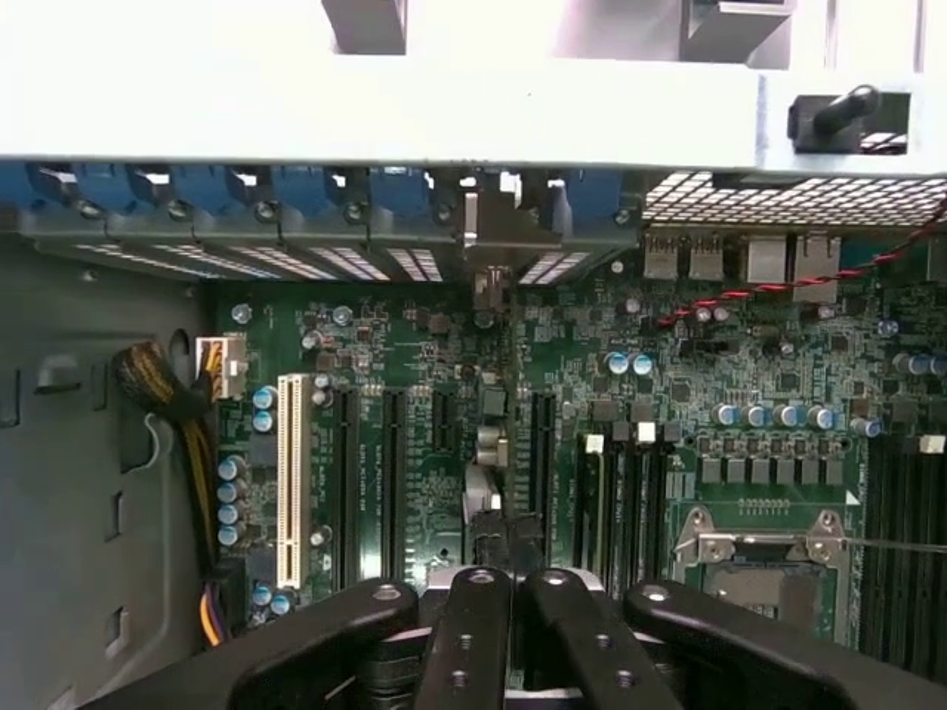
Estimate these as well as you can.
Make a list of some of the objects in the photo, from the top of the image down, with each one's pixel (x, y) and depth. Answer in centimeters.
- blue plastic clip: [114, 188]; 12.1 cm
- blue plastic clip: [215, 190]; 12.2 cm
- blue plastic clip: [312, 191]; 12.2 cm
- blue plastic clip: [406, 193]; 12.3 cm
- blue plastic clip: [594, 197]; 12.5 cm
- blue capacitor: [642, 364]; 23.6 cm
- white PCI slot: [295, 391]; 23.1 cm
- blue capacitor: [265, 397]; 23.6 cm
- black memory slot: [394, 419]; 23.7 cm
- black memory slot: [542, 422]; 23.7 cm
- blue capacitor: [262, 422]; 23.6 cm
- green motherboard: [724, 451]; 24.5 cm
- black memory slot: [632, 462]; 24.0 cm
- blue capacitor: [234, 466]; 23.8 cm
- blue capacitor: [228, 515]; 23.8 cm
- black memory slot: [653, 553]; 24.5 cm
- black memory slot: [346, 567]; 24.3 cm
- blue capacitor: [261, 595]; 24.0 cm
- blue capacitor: [280, 605]; 24.0 cm

